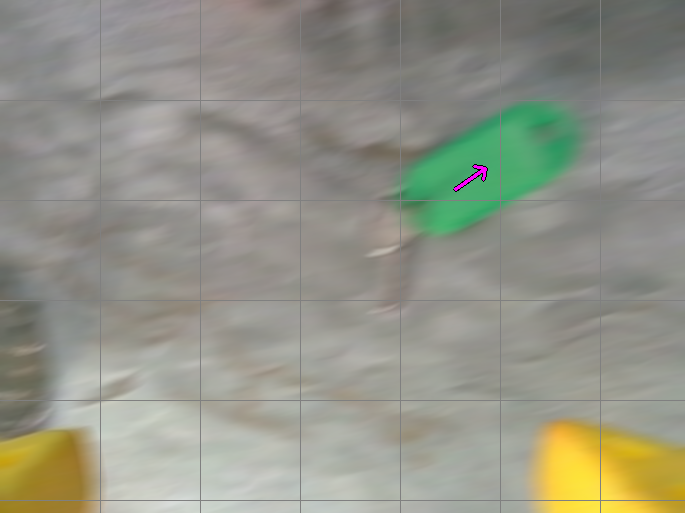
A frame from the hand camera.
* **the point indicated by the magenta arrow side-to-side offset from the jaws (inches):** right by 1.8
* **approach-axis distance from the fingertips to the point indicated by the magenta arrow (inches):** 3.4
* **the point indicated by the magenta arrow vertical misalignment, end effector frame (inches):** up by 0.6
